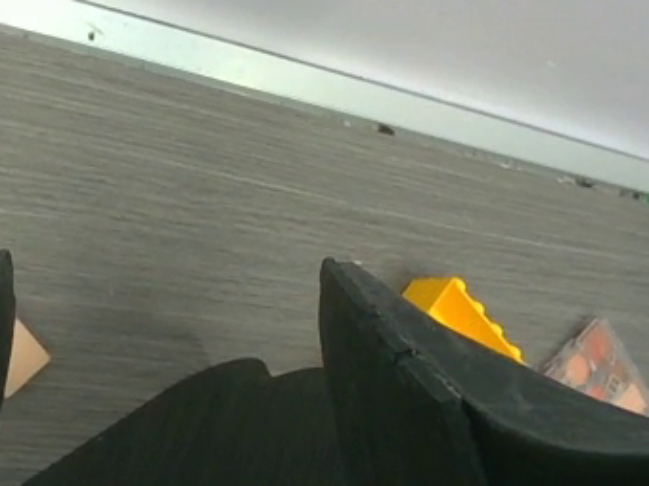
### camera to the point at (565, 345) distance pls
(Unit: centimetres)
50.8 centimetres

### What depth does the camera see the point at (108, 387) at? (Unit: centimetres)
36.4 centimetres

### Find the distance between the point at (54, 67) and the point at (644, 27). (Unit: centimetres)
26.6 centimetres

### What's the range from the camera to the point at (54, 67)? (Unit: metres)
0.360 metres

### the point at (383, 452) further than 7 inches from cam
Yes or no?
no

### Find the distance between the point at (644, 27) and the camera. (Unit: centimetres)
39.2 centimetres

